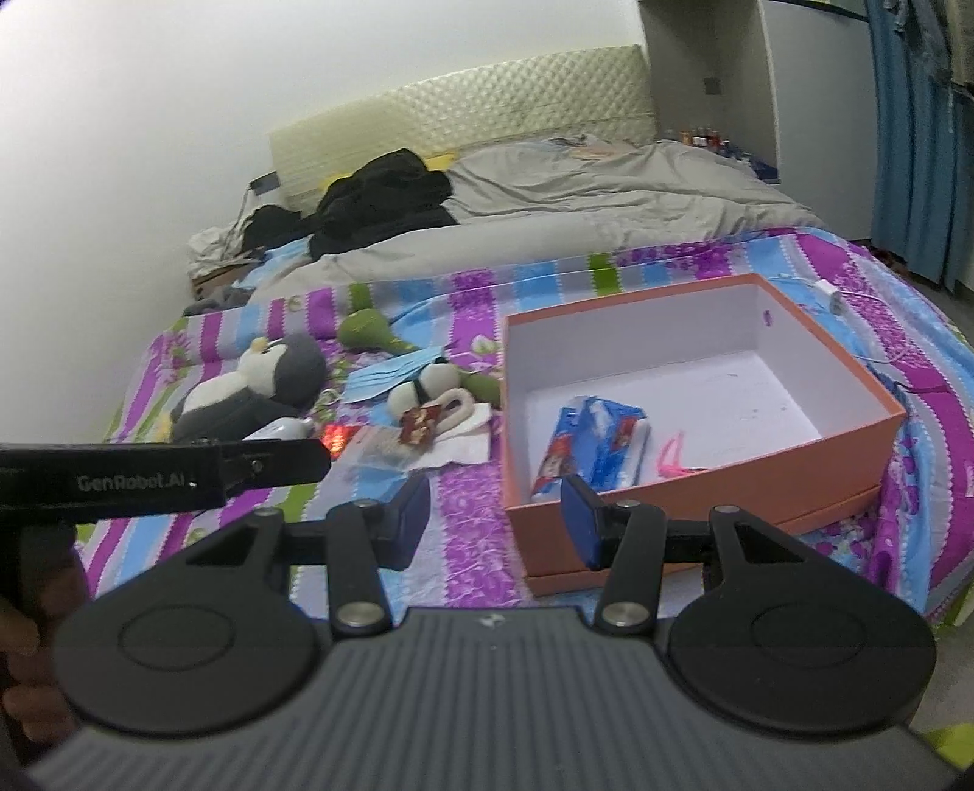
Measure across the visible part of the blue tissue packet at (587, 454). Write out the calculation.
Actual size ≈ 10.1 cm
Edge pixels: (548, 441), (636, 471)
Apparent size = √((636 - 548)² + (471 - 441)²) = 93 px
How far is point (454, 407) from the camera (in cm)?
59.0
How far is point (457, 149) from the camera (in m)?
1.93
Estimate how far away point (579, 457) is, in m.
0.44
